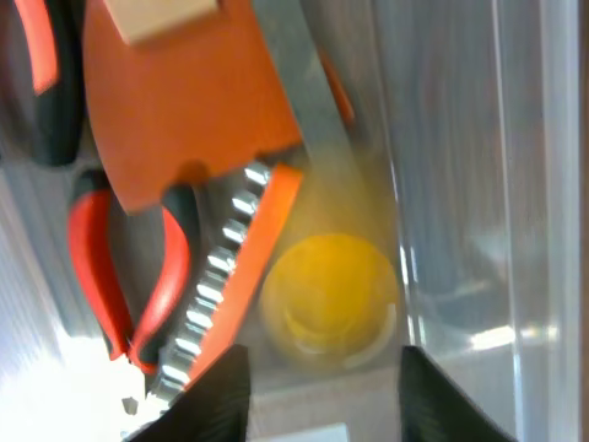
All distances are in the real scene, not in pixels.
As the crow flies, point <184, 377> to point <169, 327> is 0.024 metres.
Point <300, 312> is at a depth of 0.181 metres.
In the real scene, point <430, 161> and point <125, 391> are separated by 0.169 metres, point to point.
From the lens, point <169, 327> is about 0.171 metres away.
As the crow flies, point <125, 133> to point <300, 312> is 0.103 metres.
